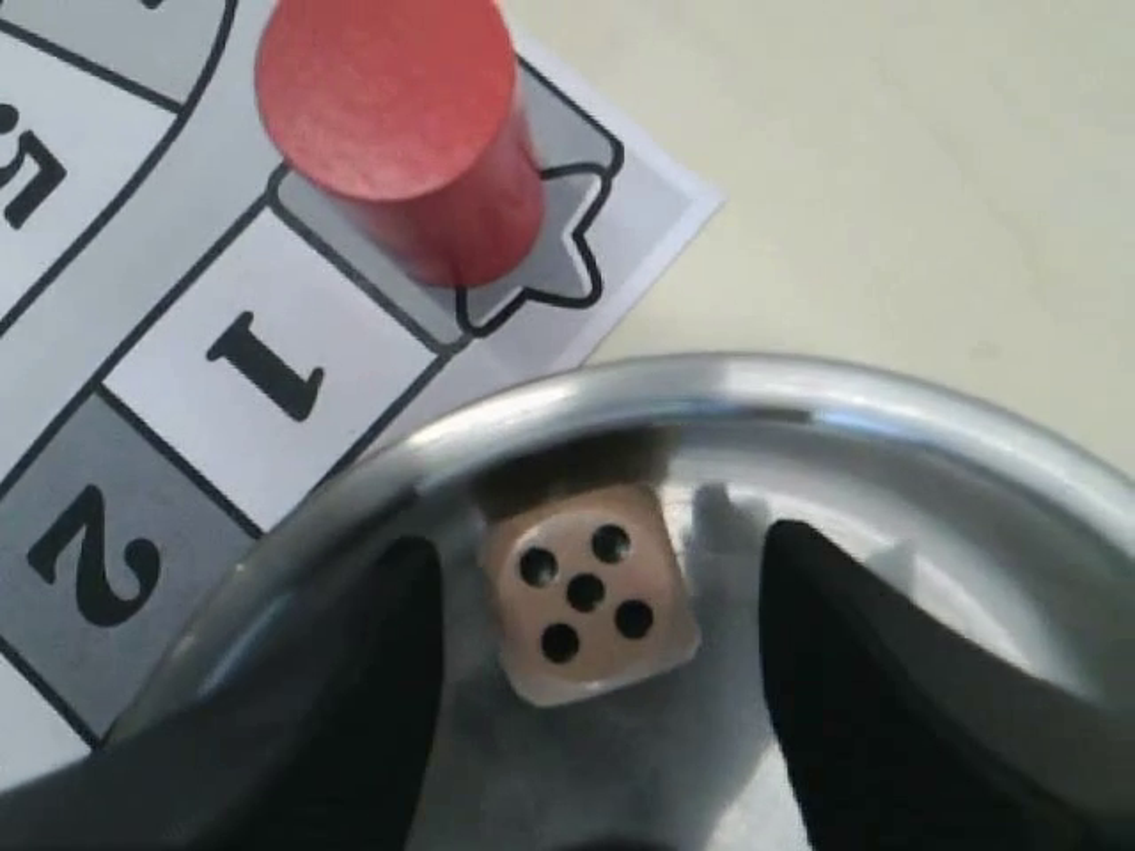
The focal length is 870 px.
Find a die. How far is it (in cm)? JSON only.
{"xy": [596, 619], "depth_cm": 12.9}
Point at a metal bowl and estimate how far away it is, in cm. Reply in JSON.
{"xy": [979, 513], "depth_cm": 13.7}
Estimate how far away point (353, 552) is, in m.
0.123
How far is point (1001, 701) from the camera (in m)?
0.073
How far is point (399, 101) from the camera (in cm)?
11.2
